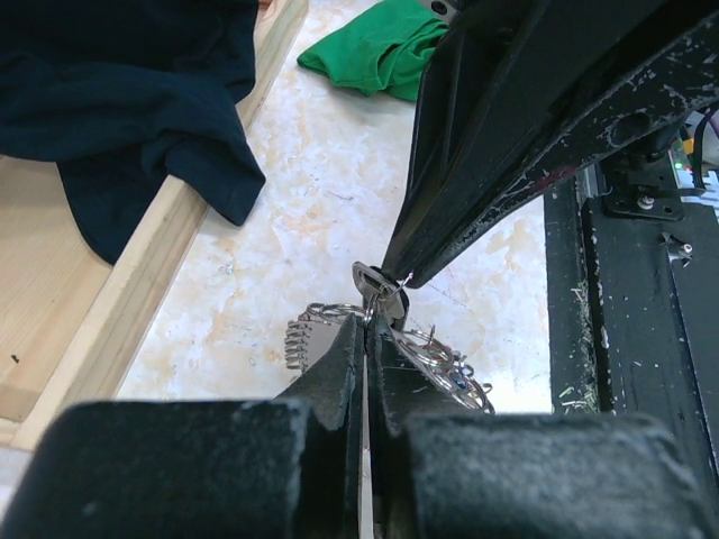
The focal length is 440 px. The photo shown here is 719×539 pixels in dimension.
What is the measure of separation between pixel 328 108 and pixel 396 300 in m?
0.384

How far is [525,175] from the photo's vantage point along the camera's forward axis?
0.117 metres

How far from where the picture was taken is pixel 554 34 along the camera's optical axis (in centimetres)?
9.3

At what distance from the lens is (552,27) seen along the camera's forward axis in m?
0.093

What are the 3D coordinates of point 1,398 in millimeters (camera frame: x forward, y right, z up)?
(304, -254, -89)

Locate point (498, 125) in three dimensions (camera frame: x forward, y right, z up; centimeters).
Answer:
(11.0, 3.4, 3.7)

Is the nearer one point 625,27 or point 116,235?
point 625,27

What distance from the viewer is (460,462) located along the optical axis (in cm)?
3.2

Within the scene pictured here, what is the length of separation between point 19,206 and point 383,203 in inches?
13.02

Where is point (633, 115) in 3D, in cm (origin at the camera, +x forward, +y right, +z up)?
(10.3, 6.3, 3.7)

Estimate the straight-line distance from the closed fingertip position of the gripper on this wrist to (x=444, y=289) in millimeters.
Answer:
220

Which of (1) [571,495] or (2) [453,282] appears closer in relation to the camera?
(1) [571,495]

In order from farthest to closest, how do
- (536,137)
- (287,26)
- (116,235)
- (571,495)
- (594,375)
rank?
(287,26) → (116,235) → (594,375) → (536,137) → (571,495)

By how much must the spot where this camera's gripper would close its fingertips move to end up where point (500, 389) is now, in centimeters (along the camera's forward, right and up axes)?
(16.8, 9.7, -6.7)

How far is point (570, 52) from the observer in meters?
0.095

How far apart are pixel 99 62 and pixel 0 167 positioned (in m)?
0.163

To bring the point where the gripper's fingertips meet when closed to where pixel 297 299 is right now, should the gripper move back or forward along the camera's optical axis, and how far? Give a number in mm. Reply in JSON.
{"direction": "forward", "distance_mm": 204}

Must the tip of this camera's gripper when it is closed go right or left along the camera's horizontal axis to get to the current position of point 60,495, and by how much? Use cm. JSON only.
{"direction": "left", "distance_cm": 2.3}

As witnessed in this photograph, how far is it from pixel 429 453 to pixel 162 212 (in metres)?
0.343

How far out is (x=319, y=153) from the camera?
43.8cm

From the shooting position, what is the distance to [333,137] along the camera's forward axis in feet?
1.477

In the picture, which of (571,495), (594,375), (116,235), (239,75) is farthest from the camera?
(239,75)

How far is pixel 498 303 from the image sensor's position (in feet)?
1.159

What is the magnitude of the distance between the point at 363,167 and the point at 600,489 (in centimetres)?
41.5

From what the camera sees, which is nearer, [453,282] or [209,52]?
[453,282]

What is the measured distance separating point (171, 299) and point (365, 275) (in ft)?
0.848

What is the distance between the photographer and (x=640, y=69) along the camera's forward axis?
0.094 m
